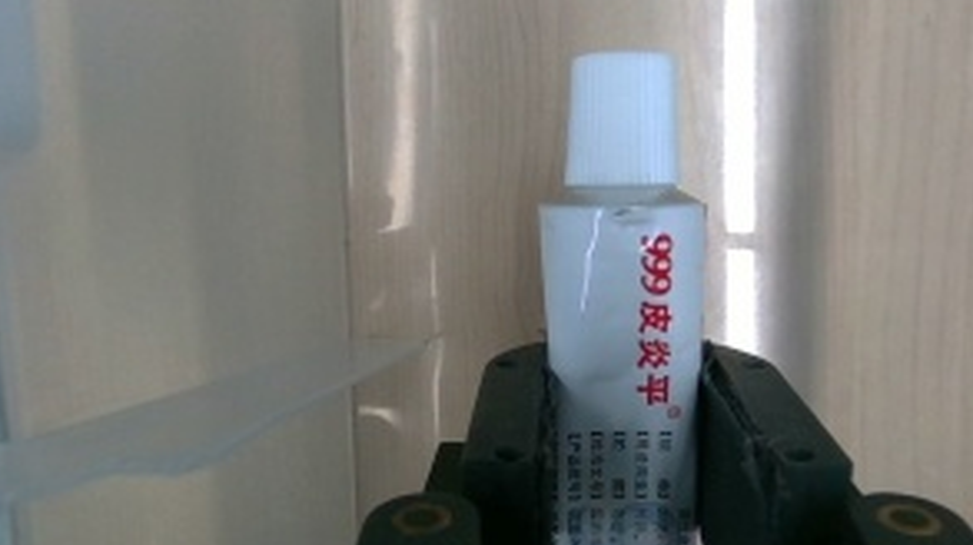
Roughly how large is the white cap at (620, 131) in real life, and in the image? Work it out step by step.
Real span ≈ 1.6 cm
Edge pixels: (620, 54), (620, 184)
Span in the image = 184 - 54 = 130 px
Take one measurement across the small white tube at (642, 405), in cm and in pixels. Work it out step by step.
Real span ≈ 1.8 cm
Edge pixels: (561, 404), (697, 406)
Span in the image = √((697 - 561)² + (406 - 404)²) = 136 px
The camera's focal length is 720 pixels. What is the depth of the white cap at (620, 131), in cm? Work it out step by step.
Distance = focal length · real span / span in the image = 720 · 1.6 / 130 = 8.9 cm
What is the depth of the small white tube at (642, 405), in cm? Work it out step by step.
Distance = focal length · real span / span in the image = 720 · 1.8 / 136 = 9.5 cm
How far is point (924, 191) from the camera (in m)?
0.144
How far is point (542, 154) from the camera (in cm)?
14.4
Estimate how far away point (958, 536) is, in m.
0.068
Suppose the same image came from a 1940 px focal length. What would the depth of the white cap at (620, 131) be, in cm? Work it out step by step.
Distance = focal length · real span / span in the image = 1940 · 1.6 / 130 = 23.9 cm
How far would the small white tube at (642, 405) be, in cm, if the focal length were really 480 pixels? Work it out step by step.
Distance = focal length · real span / span in the image = 480 · 1.8 / 136 = 6.4 cm
